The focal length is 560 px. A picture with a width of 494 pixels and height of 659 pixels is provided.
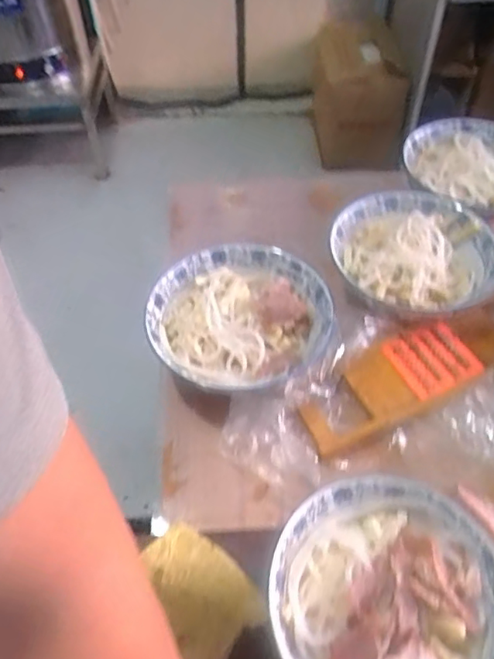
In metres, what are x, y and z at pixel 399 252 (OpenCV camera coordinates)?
(0.195, -0.098, 0.704)

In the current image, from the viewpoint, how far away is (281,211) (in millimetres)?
924

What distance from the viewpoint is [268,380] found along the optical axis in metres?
0.60

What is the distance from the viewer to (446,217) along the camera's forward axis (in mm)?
763

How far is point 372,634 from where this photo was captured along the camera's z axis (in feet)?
1.28

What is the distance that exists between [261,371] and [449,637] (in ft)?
1.00

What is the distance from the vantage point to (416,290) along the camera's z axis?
683 mm

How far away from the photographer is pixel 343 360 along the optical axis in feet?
2.03

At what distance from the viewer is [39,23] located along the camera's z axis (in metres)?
2.00

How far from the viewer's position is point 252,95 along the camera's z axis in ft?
8.55

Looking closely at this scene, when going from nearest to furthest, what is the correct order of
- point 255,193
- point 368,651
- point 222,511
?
1. point 368,651
2. point 222,511
3. point 255,193

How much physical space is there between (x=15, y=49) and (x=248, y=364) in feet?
6.35

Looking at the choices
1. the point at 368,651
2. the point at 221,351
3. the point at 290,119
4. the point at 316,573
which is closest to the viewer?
the point at 368,651

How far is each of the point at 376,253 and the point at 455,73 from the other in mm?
1787

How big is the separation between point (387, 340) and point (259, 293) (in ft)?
0.55

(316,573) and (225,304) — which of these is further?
(225,304)

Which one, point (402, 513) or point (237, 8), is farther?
point (237, 8)

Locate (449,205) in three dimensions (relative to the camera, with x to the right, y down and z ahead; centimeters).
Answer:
(28.1, -17.2, 76.4)

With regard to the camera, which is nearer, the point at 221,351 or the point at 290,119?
the point at 221,351

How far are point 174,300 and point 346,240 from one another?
245 millimetres

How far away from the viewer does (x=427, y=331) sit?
678mm

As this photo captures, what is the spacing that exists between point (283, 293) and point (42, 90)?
189.3 centimetres

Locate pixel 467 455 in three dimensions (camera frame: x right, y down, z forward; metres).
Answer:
(0.229, 0.131, 0.574)
